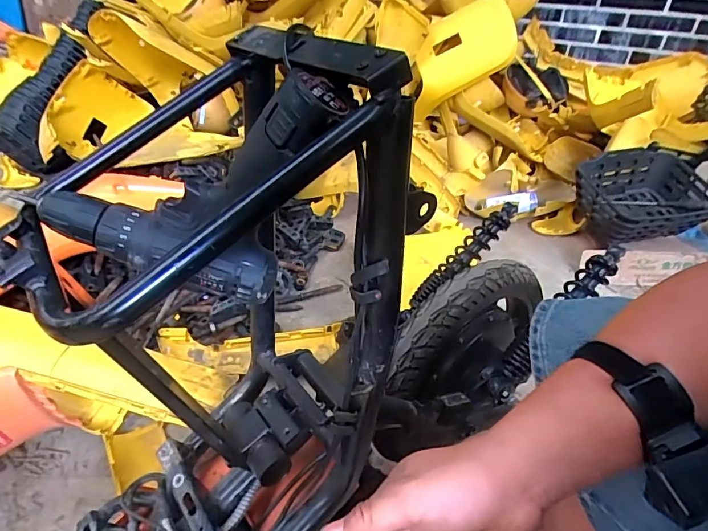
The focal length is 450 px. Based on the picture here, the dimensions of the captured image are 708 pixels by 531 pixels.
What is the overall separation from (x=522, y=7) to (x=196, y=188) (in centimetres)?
205.9

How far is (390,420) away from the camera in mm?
568

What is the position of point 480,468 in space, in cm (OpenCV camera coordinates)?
(7.7, 12.4, 27.5)

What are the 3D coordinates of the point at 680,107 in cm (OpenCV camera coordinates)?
(120.4, -58.1, 165.7)

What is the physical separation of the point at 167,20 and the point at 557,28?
1.655 meters

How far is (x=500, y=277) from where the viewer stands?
662 millimetres

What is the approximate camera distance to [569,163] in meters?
1.682

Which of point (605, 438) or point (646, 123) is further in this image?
point (646, 123)

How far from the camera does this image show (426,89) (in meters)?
1.756

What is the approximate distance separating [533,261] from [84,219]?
124.7 cm

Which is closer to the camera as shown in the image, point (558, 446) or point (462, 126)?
point (558, 446)

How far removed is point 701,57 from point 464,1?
0.963m

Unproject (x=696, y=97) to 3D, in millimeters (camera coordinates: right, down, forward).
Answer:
(1254, -615, 1646)

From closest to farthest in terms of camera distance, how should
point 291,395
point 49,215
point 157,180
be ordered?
1. point 49,215
2. point 291,395
3. point 157,180

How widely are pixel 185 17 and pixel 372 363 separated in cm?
148.0

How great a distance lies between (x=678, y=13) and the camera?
181.9 centimetres

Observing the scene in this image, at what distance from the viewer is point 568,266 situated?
52.45 inches

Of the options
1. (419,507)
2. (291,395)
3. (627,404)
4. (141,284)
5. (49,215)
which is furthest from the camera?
(291,395)

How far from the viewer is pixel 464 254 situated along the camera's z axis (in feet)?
2.566

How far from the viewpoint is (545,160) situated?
1.650m

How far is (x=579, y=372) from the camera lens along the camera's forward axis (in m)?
0.318

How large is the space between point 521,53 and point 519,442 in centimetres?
203.5

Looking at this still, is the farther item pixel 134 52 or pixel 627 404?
pixel 134 52
